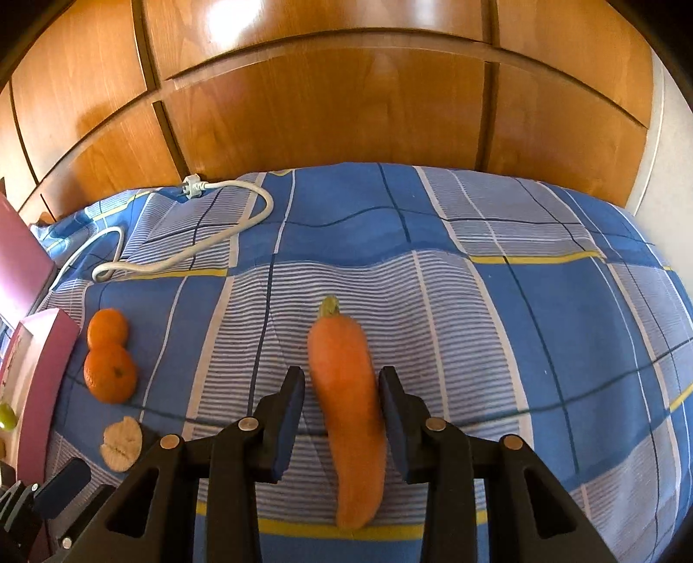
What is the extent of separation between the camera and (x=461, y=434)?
0.230 ft

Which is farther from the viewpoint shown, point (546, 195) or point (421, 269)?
point (546, 195)

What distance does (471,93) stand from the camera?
0.204 metres

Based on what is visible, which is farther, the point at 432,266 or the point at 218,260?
the point at 218,260

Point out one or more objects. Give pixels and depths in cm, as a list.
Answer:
- long orange carrot (347, 412): 10.0 cm
- blue checked bedspread (541, 303): 14.1 cm

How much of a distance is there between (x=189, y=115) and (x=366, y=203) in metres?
0.246

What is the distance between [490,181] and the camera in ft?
0.786

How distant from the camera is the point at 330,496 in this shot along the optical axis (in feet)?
0.305

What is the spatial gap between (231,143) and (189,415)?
291 millimetres

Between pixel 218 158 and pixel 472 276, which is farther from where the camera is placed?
pixel 218 158

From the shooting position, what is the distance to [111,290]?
0.175 meters

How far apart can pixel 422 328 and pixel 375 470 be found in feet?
0.259

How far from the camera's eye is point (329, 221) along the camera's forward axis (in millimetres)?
204

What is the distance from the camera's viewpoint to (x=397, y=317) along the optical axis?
14.5 centimetres

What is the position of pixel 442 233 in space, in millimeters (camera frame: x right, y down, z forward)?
(77, -52, 186)

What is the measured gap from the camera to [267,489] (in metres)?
0.095

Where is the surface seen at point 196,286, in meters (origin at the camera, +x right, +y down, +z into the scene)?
(-0.105, -0.012, 0.176)

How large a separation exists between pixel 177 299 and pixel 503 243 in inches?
9.95
